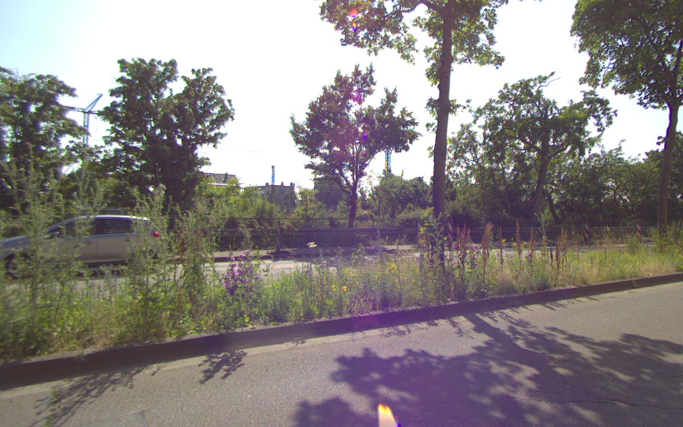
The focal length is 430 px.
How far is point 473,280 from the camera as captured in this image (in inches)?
270

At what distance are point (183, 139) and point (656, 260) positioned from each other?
61.7 ft

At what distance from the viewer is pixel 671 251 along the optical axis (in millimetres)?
10369

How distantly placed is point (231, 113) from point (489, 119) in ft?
51.6

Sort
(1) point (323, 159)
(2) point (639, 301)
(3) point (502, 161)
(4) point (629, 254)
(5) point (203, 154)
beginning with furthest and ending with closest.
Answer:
(3) point (502, 161)
(5) point (203, 154)
(1) point (323, 159)
(4) point (629, 254)
(2) point (639, 301)

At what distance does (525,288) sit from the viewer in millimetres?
7011

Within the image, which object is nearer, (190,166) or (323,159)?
(190,166)

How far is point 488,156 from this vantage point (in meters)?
26.4

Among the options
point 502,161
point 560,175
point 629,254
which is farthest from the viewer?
point 560,175

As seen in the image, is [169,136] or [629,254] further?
[169,136]

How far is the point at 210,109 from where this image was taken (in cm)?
2241

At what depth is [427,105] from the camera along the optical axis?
7.99 metres

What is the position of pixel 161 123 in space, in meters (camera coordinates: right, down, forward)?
(-8.09, -3.89, 19.97)

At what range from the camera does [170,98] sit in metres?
18.2

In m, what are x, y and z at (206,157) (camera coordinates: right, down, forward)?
(-7.34, -2.95, 24.00)

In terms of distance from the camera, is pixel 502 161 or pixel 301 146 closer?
pixel 301 146

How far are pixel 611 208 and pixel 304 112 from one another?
97.9 ft

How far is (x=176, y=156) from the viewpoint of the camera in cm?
1869

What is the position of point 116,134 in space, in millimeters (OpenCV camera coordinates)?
(-10542, -3605, 21003)

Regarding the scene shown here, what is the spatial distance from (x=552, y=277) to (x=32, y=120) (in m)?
19.5

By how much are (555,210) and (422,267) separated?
33.3 meters

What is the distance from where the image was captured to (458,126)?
27.5 m

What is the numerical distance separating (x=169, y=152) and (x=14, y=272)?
14.8m
